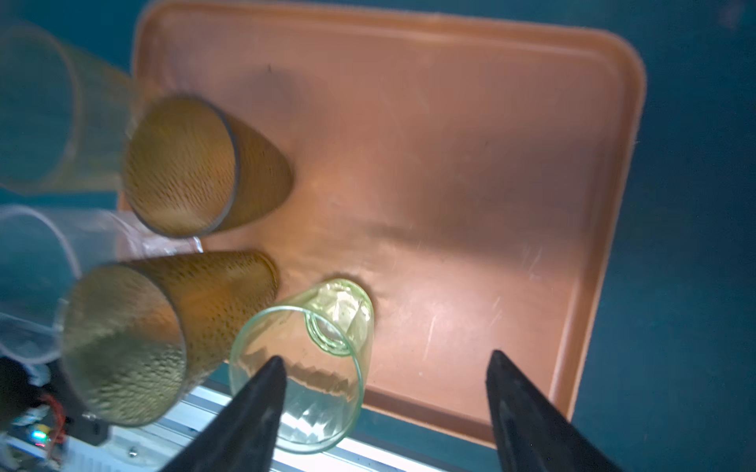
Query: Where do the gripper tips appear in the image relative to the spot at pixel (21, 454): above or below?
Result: Above
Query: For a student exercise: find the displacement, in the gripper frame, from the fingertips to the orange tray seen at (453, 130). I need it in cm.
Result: Right by 5.6 cm, up by 5.3 cm and forward by 13.8 cm
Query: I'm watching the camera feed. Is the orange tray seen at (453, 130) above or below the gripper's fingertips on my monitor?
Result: Above
